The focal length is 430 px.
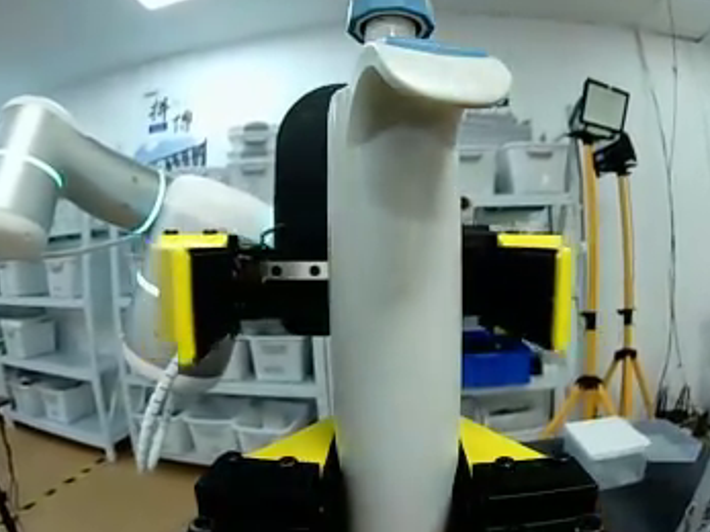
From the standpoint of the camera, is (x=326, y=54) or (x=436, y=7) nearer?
(x=436, y=7)

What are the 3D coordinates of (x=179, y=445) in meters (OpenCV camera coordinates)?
(-0.952, 0.938, 2.019)

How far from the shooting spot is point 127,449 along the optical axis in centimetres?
228.3

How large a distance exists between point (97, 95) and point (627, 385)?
399.5 cm

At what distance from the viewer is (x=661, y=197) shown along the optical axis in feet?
7.009

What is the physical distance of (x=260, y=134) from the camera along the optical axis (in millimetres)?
2025

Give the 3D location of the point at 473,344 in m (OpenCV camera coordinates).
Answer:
(0.621, 0.418, 2.194)

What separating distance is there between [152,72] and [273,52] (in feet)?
3.145

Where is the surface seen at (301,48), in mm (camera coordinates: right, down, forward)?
(-367, -1385, 2503)

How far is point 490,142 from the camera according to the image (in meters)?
2.301

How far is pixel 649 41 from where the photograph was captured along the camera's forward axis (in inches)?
84.05

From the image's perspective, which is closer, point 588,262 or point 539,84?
point 588,262

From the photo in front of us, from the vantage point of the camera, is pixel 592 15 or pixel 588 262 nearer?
pixel 588 262

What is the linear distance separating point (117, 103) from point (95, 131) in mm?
279

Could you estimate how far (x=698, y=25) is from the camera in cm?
187.8

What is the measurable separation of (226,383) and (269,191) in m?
0.962

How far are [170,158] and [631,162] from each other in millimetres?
2702

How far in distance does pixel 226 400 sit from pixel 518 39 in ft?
9.111

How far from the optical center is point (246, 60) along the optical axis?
8.404 feet

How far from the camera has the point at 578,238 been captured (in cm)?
175.3

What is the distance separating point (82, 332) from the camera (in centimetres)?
271.1
